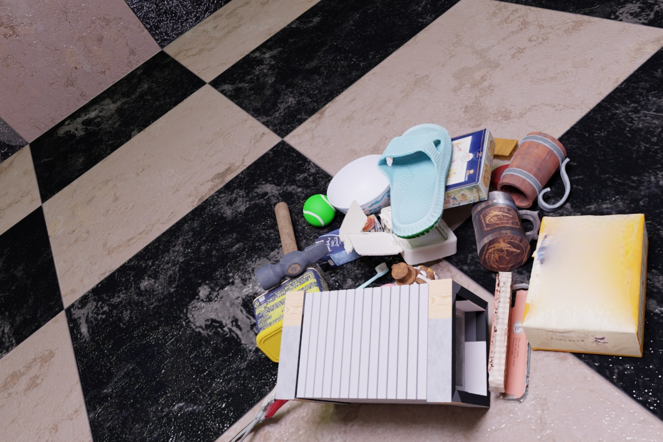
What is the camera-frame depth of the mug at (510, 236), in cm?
91.5
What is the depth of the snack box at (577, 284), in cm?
78.6
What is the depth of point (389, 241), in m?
0.94
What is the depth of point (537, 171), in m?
0.93
